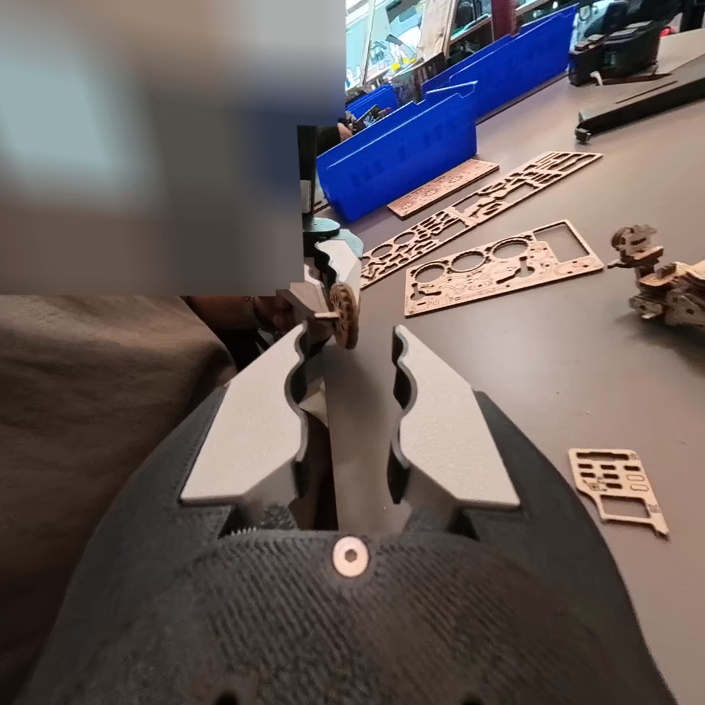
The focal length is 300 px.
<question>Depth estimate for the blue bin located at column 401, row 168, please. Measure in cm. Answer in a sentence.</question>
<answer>The camera is 53.1 cm from the blue bin located at column 401, row 168.</answer>
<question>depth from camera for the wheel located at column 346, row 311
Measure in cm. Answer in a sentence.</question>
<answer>Its depth is about 13.9 cm.</answer>
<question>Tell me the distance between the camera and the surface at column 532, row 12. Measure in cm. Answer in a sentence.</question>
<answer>I'd say 214.2 cm.</answer>
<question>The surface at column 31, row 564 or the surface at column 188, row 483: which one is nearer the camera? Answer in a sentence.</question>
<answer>The surface at column 188, row 483 sits closer.</answer>
